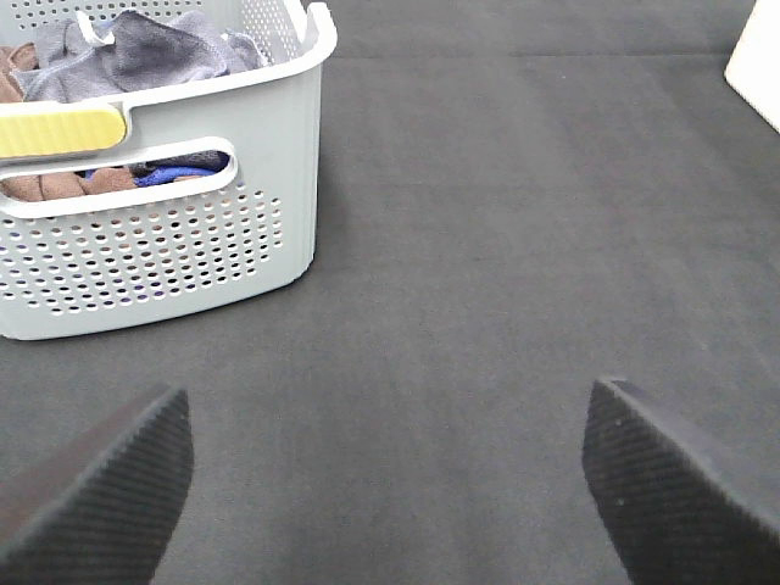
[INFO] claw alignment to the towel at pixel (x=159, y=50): left by 17.2 cm; up by 6.2 cm
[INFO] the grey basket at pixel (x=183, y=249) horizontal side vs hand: left
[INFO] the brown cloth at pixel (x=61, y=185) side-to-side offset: left by 22.1 cm
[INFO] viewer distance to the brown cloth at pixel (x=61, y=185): 41.9 cm
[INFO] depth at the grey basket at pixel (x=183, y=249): 37.6 cm
